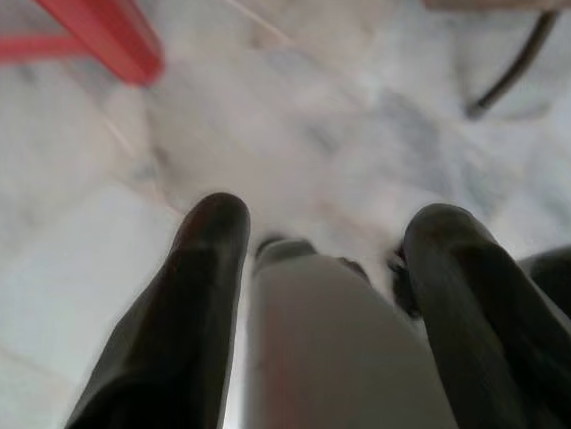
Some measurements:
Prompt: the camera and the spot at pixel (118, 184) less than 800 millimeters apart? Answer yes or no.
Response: Yes.

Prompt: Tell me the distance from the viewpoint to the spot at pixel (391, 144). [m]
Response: Roughly 0.647 meters.

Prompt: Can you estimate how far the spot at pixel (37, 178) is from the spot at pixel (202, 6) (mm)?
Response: Roughly 353 millimeters.

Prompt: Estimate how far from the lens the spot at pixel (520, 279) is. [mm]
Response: Roughly 68 millimeters.

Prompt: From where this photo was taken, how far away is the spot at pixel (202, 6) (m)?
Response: Roughly 0.625 meters.

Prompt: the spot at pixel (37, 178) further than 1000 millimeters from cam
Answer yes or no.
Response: No.

